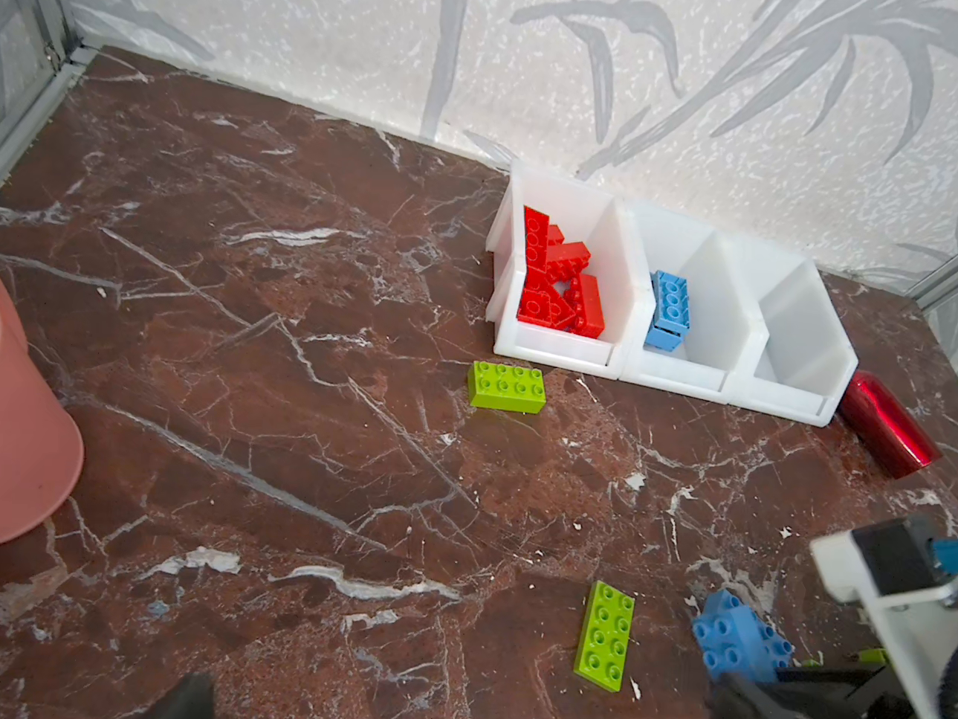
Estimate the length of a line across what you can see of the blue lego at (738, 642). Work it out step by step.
Real span ≈ 5.5 cm
Edge pixels: (710, 676), (759, 619)
Apparent span = √((759 - 710)² + (676 - 619)²) = 75 px
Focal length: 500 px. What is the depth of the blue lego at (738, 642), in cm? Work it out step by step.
Distance from the camera = focal length · real span / apparent span = 500 · 5.5 / 75 = 36.7 cm
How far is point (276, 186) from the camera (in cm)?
47.9
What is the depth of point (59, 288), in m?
0.368
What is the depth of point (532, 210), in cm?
48.1
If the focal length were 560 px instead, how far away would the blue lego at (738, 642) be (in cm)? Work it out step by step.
Distance from the camera = focal length · real span / apparent span = 560 · 5.5 / 75 = 41.1 cm
